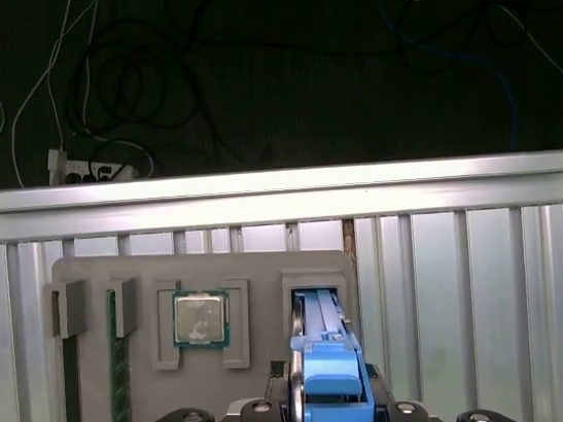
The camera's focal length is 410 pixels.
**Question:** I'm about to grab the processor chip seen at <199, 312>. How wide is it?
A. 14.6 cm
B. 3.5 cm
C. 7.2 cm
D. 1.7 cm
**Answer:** B

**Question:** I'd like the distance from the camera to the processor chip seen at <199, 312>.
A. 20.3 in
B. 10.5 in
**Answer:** B

